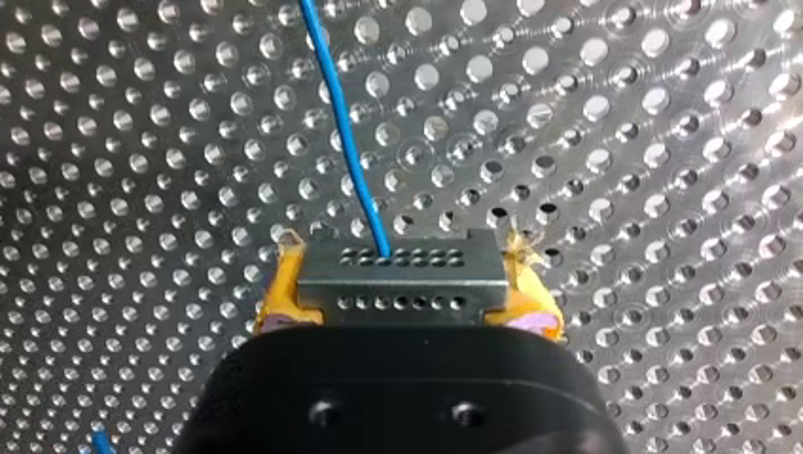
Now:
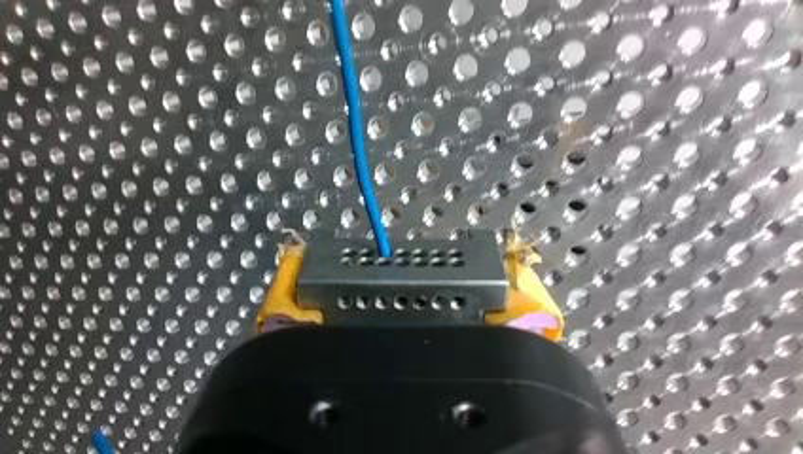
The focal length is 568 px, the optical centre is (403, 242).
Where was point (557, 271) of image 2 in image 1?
hidden
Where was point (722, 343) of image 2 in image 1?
[695, 412]
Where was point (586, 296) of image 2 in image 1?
hidden
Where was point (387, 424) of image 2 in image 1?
on the gripper
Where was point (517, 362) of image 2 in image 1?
on the gripper
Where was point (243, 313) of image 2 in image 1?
hidden
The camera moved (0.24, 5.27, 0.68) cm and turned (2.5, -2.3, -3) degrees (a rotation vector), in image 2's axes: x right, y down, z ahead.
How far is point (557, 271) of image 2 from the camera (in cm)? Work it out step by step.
In image 1: hidden, so can't triangulate
Depth by eye: about 25.5 cm
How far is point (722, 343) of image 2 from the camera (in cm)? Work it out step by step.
In image 1: (695, 412)
Lens distortion: small
Without the rotation = (695, 412) rotated by (-2.5, 2.3, 3) degrees = (719, 460)
Shift in y = 460 - 343 = 117 px
Pixels from centre = 460 - 242 = 218 px
Depth = (focal length * move down - pixels from centre * move ahead) / shift = (568 * 5.27 - 218 * 0.68) / 117 = (2993.36 - 148.24) / 117 = 2845.12 / 117 = 24.3 cm
